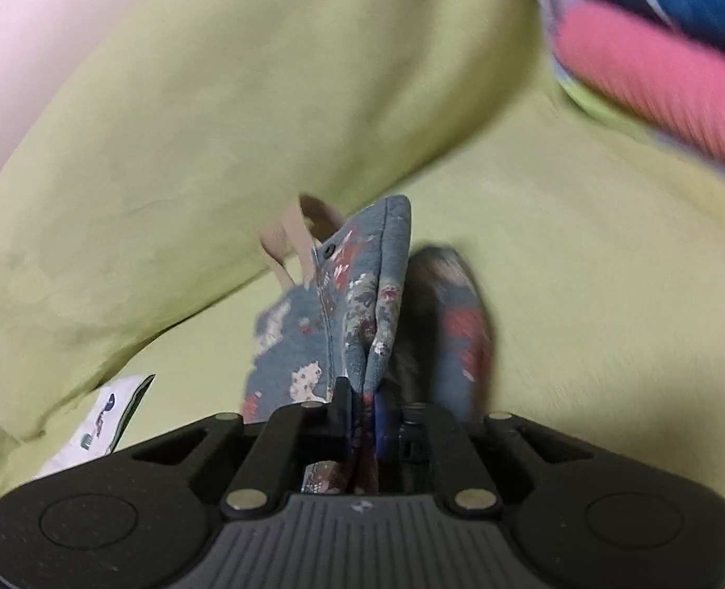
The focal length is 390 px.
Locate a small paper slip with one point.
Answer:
(104,417)

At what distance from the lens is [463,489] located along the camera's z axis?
0.060 metres

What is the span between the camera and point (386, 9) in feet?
1.119

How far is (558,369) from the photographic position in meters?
0.191

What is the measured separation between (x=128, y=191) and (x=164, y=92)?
0.147 meters

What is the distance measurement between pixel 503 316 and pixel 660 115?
0.767ft

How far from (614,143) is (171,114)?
504mm

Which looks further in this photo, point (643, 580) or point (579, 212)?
point (579, 212)

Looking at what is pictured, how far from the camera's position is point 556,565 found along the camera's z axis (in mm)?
40

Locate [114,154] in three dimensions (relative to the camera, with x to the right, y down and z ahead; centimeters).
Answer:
(-33.7, -19.1, 43.3)

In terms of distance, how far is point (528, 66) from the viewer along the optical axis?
0.388 metres

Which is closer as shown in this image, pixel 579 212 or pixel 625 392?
pixel 625 392

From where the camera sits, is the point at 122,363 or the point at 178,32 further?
the point at 122,363

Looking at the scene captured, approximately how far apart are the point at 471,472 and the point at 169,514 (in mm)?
53

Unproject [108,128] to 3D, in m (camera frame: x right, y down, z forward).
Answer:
(-0.344, -0.225, 0.414)

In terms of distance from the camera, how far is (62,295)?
56.0 centimetres

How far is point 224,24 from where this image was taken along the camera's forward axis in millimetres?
354

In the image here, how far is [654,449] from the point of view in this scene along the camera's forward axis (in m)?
0.130
